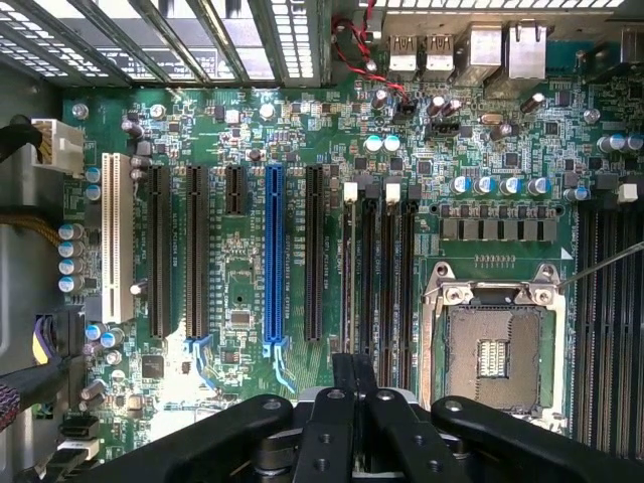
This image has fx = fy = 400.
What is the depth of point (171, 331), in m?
0.21
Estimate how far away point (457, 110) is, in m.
0.20
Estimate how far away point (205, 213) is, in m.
0.21
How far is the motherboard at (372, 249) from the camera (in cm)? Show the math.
Physical size: about 26.5 cm
Endpoints: (82, 266), (577, 237)
Apparent size = sqrt((577 - 82)^2 + (266 - 237)^2) = 496 px
Depth = focal length * physical size / apparent size = 400 * 26.5 / 496 = 21.4 cm
